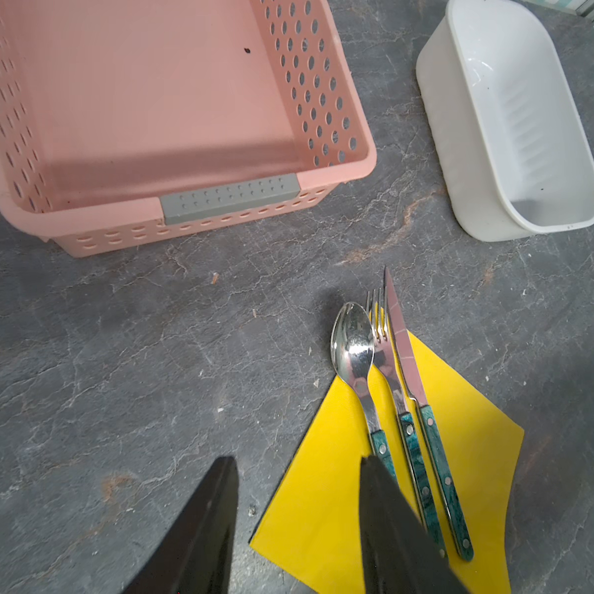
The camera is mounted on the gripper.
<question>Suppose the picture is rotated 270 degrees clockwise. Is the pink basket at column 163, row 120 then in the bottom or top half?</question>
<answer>bottom</answer>
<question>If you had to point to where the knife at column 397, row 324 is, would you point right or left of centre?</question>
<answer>right</answer>
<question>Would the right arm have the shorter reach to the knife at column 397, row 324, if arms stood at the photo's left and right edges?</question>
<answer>yes</answer>
